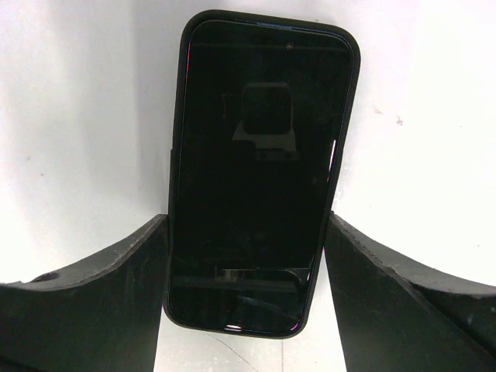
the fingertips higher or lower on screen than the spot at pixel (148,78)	lower
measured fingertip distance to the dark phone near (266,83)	63mm
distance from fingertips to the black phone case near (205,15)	91mm
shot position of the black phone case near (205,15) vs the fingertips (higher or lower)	higher
